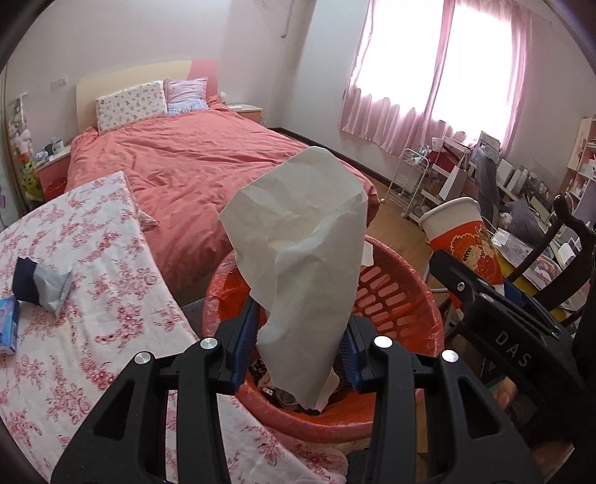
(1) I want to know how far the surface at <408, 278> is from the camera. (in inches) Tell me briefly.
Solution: Roughly 11.6 in.
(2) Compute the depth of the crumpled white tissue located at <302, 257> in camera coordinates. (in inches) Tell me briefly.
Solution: Close to 3.4 in.
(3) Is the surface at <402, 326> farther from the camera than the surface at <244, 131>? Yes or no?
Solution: no
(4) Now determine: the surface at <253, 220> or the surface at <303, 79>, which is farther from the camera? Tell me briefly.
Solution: The surface at <303, 79>.
